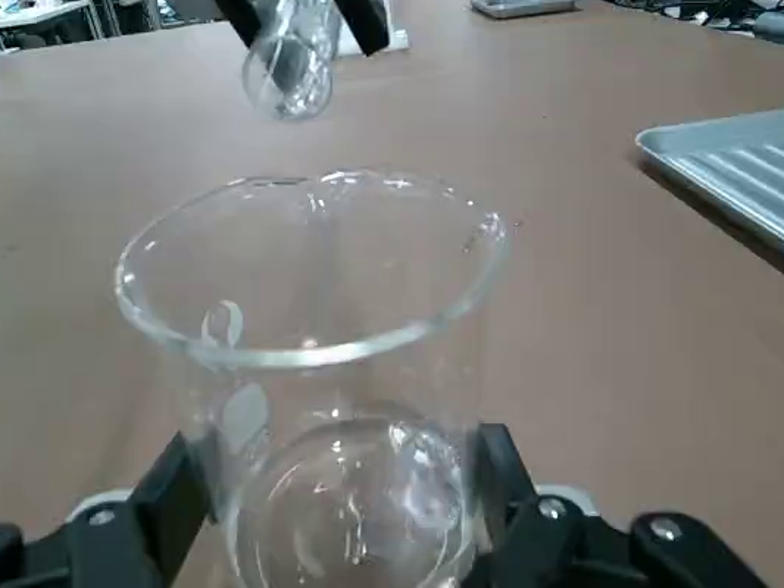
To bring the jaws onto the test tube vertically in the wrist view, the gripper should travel 4.2 in up.
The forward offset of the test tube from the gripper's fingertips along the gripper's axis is 1.6 in.
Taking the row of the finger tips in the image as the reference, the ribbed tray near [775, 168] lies above it.
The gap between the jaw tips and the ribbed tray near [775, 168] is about 12.4 in.
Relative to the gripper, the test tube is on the left.
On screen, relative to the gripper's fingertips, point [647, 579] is lower.
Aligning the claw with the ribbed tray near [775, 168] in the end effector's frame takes 9.5 in right and 2.9 in up.
